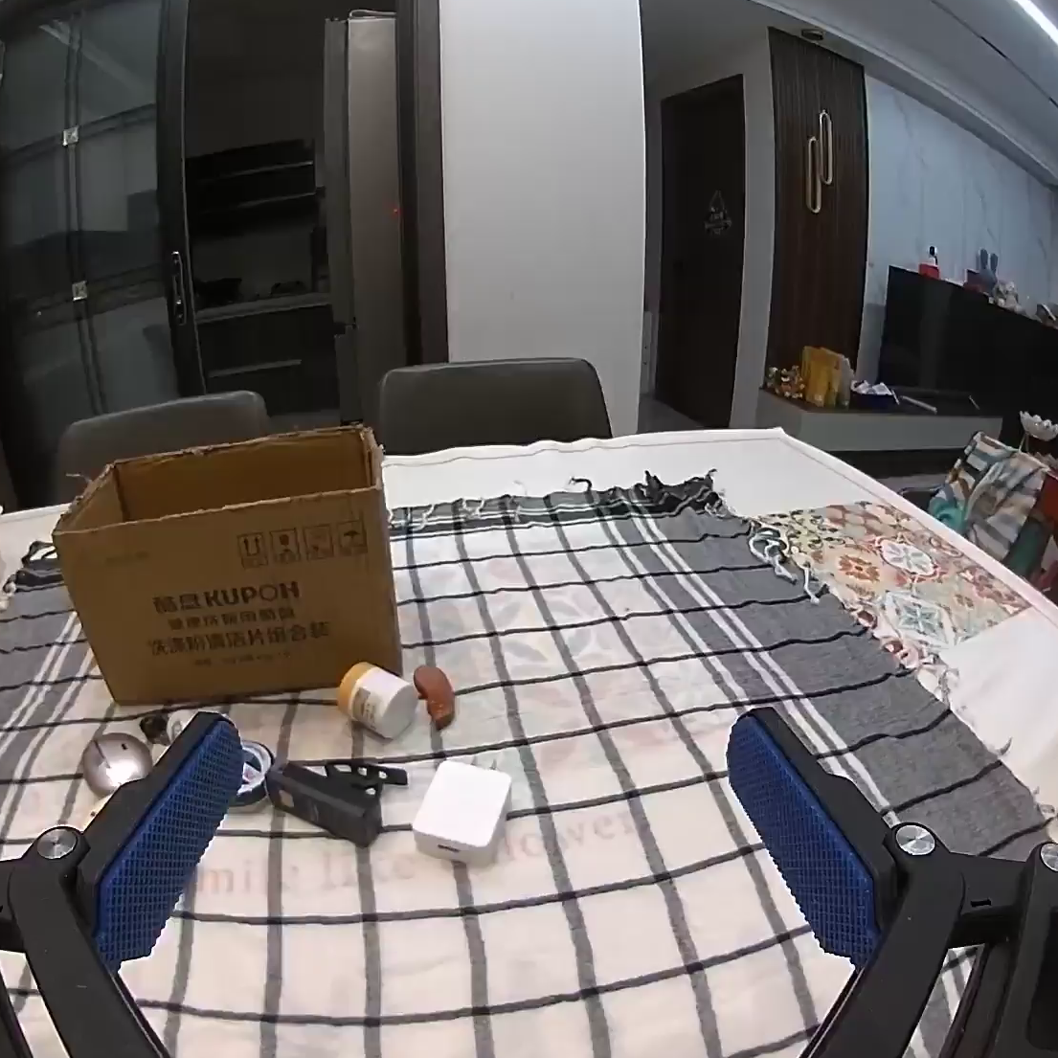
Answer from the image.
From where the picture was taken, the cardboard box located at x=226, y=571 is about 0.35 meters away.
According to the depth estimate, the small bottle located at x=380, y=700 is 0.36 meters from the camera.
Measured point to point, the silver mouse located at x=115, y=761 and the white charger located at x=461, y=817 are 0.22 meters apart.
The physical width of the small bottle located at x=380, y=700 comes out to 0.05 meters.
